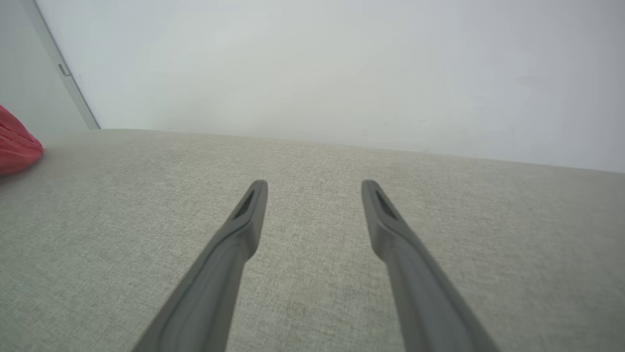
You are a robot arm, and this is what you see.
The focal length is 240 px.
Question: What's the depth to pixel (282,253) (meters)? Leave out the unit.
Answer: 0.177

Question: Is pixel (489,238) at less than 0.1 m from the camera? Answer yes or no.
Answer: No.

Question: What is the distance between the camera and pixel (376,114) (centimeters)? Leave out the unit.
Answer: 49.7

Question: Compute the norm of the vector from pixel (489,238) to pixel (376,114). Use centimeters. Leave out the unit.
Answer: 36.3

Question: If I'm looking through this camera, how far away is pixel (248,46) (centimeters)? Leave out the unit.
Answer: 50.7

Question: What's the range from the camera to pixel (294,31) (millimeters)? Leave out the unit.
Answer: 464

